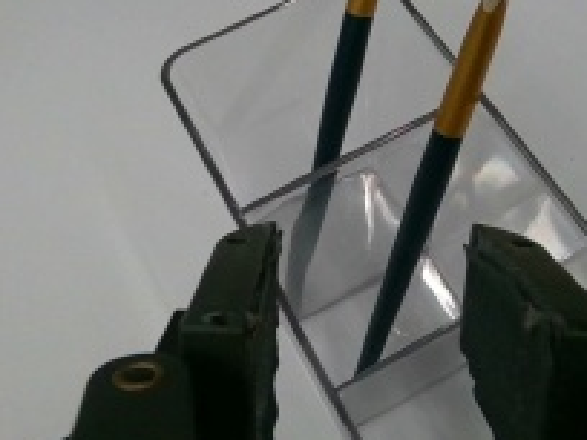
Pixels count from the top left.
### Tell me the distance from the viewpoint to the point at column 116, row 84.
Approximately 0.28 m

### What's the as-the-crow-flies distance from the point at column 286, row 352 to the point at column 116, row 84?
Approximately 0.15 m

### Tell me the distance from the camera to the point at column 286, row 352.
Approximately 0.22 m

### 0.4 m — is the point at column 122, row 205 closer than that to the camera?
Yes

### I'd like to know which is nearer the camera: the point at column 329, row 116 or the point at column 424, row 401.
The point at column 329, row 116

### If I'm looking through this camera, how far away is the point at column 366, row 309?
Approximately 0.22 m

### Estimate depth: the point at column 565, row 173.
Approximately 0.24 m

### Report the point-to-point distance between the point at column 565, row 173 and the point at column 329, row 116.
Approximately 0.12 m

